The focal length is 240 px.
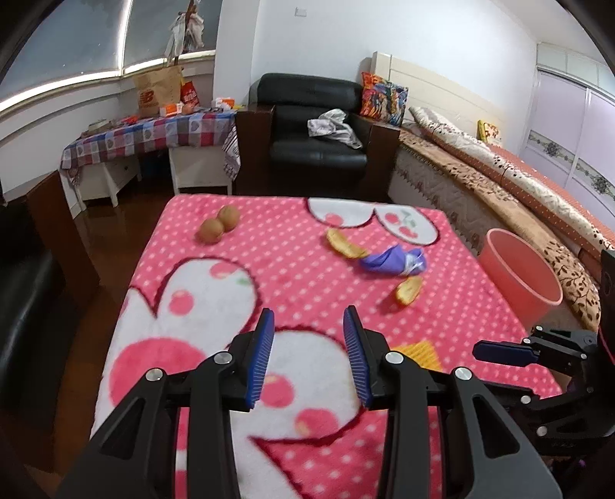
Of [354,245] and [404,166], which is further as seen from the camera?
[404,166]

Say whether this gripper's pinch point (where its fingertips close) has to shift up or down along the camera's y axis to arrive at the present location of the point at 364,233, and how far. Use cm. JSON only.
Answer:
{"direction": "up", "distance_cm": 6.5}

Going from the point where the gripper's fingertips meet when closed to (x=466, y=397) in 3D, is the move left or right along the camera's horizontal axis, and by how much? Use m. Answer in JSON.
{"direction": "right", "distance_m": 0.050}

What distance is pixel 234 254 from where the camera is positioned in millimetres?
289

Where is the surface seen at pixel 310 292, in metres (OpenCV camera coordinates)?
(0.003, 0.044, 0.260)

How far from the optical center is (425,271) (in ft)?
1.019

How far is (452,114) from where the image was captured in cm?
157.8

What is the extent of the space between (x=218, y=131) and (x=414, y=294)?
3.962ft

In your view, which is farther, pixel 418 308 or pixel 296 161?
pixel 296 161

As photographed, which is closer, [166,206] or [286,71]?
[166,206]

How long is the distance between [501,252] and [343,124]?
1.220m

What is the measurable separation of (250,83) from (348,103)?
0.734 metres

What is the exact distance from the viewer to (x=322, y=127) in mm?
1283

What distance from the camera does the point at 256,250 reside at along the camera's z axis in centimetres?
30.2

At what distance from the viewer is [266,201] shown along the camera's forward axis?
374 millimetres

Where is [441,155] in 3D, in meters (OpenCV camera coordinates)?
(0.683, -0.504, 1.005)

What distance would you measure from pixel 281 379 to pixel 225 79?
1870 mm

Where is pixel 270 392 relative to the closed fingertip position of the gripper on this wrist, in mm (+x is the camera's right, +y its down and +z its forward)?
(-31, 79, 37)

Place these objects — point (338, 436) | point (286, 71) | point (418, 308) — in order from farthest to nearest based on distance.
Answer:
point (286, 71) > point (418, 308) > point (338, 436)

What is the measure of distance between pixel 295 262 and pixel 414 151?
1119 millimetres

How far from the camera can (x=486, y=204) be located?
2.164ft

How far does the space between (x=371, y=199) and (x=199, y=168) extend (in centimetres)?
105.2

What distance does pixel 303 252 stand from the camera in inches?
12.14

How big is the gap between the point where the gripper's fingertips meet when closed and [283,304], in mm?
117

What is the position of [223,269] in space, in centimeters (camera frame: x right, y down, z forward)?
(-10.0, 1.9, 26.8)

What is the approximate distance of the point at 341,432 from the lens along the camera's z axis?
145 millimetres

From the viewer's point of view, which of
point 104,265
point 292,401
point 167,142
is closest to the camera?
point 292,401
